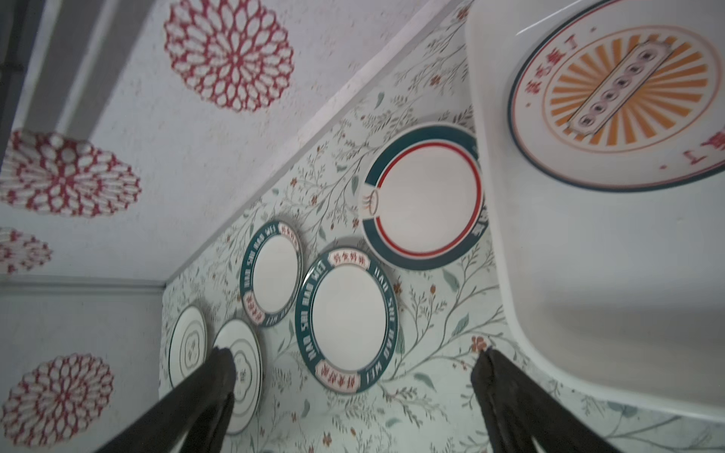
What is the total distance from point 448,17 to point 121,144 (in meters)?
0.57

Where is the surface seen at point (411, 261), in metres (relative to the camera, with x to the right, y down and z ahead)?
(0.067, 0.046, 0.319)

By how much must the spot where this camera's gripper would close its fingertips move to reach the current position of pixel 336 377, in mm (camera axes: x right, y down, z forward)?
(-31, 148, 253)

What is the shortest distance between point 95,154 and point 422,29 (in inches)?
22.92

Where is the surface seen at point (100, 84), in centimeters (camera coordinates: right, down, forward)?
(-36.1, -17.9, 35.3)

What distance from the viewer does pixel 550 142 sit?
0.847 ft

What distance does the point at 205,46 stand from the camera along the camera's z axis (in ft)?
1.17

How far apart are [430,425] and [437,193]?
0.25 m

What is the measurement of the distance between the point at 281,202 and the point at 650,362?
1.719 feet

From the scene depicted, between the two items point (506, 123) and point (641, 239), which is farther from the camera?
point (506, 123)

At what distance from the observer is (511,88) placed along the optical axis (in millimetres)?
287

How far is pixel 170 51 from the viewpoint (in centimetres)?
34.8

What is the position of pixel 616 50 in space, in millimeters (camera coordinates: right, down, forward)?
(247, -154, 242)

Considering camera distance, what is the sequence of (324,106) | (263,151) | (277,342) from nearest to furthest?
(277,342), (324,106), (263,151)

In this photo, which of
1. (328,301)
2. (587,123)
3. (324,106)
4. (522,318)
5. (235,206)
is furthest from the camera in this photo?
(235,206)

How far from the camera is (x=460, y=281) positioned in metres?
0.29

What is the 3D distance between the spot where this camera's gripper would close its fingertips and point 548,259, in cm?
23.4

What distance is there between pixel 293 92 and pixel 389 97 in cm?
17.3

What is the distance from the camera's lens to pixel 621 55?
0.785 feet

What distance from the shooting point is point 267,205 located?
54.4cm

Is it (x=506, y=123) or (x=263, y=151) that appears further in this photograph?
(x=263, y=151)

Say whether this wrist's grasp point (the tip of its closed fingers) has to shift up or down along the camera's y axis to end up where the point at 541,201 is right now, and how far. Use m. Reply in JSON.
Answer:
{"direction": "up", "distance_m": 0.070}

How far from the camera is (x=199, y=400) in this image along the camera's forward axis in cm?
7.6

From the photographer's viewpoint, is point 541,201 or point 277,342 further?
point 277,342

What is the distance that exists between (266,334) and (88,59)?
1.479 feet

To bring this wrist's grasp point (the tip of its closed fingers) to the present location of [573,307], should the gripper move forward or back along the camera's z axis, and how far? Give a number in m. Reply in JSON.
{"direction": "forward", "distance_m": 0.131}

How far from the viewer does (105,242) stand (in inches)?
23.64
